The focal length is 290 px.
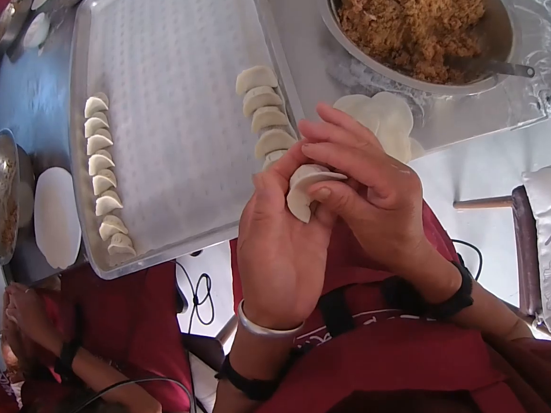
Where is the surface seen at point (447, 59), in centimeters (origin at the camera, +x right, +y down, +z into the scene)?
(23.5, -21.3, 32.5)

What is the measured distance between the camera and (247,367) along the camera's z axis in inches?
9.43

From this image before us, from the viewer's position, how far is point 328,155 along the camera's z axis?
211 millimetres

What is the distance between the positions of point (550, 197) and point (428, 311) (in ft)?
1.542

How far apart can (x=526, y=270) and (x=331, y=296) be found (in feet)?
1.736

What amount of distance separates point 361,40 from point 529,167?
1.062 m

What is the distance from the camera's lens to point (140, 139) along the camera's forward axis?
16.93 inches

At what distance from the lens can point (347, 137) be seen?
0.220 meters

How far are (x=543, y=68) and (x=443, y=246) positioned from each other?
382 mm

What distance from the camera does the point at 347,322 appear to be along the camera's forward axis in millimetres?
297

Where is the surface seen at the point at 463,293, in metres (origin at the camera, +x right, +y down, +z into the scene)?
(0.180, 0.089, 0.236)

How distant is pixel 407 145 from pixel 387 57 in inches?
5.27

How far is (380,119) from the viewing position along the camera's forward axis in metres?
0.351

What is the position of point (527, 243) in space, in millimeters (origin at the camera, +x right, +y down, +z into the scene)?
(558, 90, 473)

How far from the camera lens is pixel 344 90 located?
37.2 centimetres

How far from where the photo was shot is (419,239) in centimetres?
21.8

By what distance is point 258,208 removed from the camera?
0.197 metres

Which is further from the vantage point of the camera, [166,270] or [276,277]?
[166,270]

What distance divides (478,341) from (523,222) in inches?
18.65
